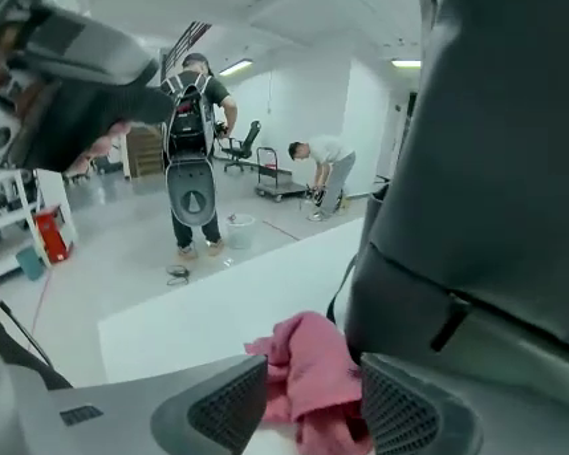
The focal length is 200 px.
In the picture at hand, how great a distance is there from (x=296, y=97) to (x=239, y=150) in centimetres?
168.1

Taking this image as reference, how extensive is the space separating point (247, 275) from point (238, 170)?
5009 millimetres

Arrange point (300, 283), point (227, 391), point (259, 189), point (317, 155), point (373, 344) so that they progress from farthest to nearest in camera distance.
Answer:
point (259, 189), point (317, 155), point (300, 283), point (373, 344), point (227, 391)

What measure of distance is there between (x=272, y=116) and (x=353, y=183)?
2191 millimetres

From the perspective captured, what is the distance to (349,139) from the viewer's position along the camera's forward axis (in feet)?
10.455

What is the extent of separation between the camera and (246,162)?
189.50 inches

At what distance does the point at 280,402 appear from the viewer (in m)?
0.138

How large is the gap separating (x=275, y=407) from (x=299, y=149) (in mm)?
2609

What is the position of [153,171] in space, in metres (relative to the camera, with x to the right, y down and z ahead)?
(-2.943, -1.298, 4.174)

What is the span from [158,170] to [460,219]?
5.288 meters

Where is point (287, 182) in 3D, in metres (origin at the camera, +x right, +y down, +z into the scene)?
(0.043, -0.860, 3.826)

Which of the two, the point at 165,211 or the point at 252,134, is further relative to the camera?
the point at 252,134

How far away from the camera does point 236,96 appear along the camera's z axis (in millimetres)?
4652

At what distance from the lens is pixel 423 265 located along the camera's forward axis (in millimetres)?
80

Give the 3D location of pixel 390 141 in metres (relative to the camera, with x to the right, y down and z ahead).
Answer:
(2.369, -2.057, 4.122)

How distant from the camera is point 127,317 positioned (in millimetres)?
223

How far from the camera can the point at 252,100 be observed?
170.02 inches

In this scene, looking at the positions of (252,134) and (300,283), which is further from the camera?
(252,134)

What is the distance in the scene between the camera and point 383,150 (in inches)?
160.10

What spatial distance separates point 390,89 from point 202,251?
450.0 centimetres

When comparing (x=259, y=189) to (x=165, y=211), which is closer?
(x=165, y=211)

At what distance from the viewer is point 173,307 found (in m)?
0.248

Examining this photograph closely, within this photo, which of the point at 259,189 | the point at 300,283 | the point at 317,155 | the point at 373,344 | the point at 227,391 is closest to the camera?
the point at 227,391
